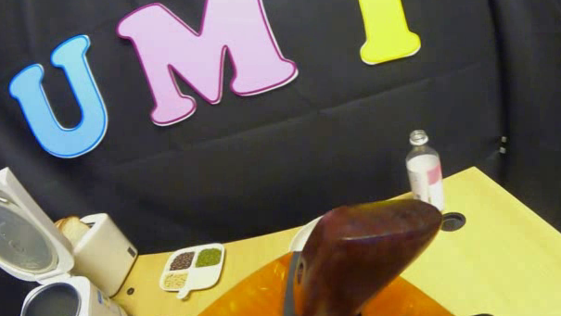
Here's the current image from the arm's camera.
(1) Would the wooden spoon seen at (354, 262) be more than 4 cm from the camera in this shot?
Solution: yes
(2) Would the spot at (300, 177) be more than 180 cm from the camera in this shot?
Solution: no
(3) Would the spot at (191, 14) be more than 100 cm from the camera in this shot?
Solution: no
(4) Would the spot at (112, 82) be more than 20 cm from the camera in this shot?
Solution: yes
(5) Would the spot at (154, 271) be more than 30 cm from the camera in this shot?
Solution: yes
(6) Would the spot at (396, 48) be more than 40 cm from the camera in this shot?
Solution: yes
